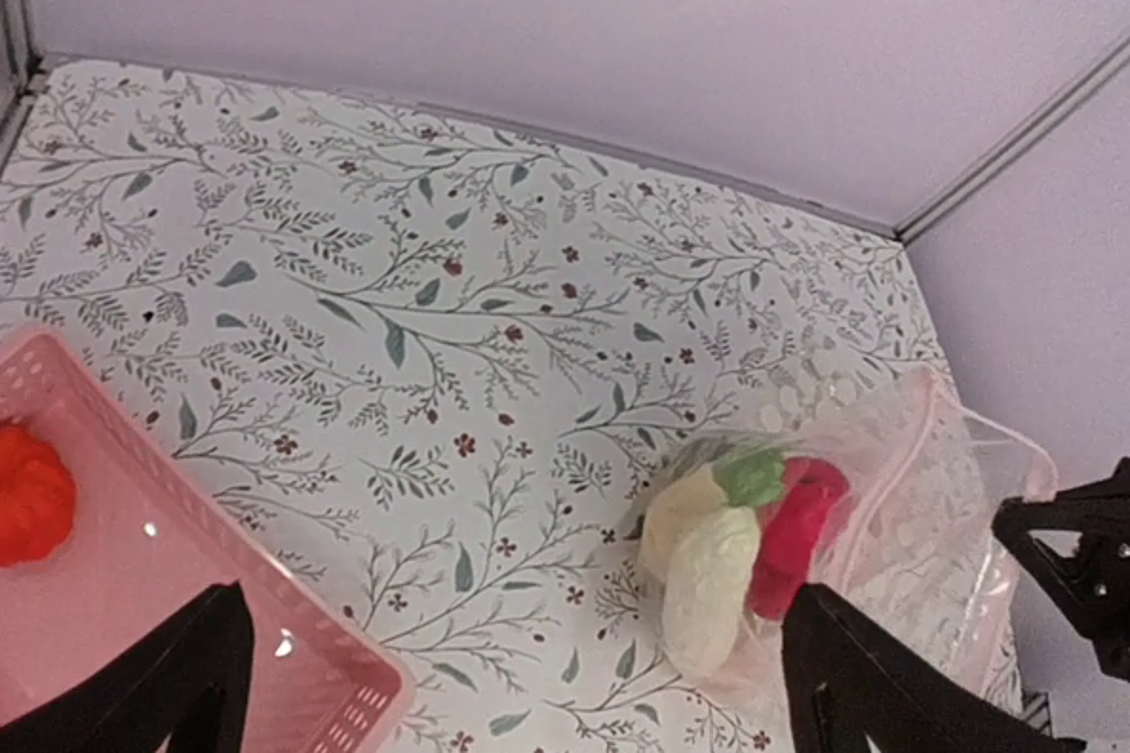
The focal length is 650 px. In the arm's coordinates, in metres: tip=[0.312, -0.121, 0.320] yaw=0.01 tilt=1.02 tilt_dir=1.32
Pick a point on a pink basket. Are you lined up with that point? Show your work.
Pink basket: pixel (8, 639)
Spot straight below the gripper: (317, 625)
Error right in the image ≈ -0.189 m
Error up in the image ≈ -0.045 m
Image right, in the arm's axes = (cos(yaw), sin(yaw)) = (cos(0.01), sin(0.01)) = (1.000, 0.010)
Image up, in the arm's axes = (-sin(yaw), cos(yaw)) = (-0.010, 1.000)
Move = error right × image right + error up × image up = -0.189 × (1.000, 0.010) + (-0.045) × (-0.010, 1.000) = (-0.189, -0.047) m
Target = tip + move = (0.312, -0.121) + (-0.189, -0.047) = (0.123, -0.168) m
Length of the move = √((-0.189)² + (-0.047)²) = 0.195 m
Lined up (within 0.02 m)? 0.195 ≥ 0.02, so no
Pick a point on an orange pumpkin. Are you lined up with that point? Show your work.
Orange pumpkin: pixel (12, 493)
Spot straight below the gripper: (317, 625)
Error right in the image ≈ -0.182 m
Error up in the image ≈ 0.040 m
Image right, in the arm's axes = (cos(yaw), sin(yaw)) = (cos(0.01), sin(0.01)) = (1.000, 0.010)
Image up, in the arm's axes = (-sin(yaw), cos(yaw)) = (-0.010, 1.000)
Move = error right × image right + error up × image up = -0.182 × (1.000, 0.010) + 0.040 × (-0.010, 1.000) = (-0.182, 0.038) m
Target = tip + move = (0.312, -0.121) + (-0.182, 0.038) = (0.130, -0.083) m
Length of the move = √((-0.182)² + 0.038²) = 0.186 m
Lined up (within 0.02 m)? 0.186 ≥ 0.02, so no
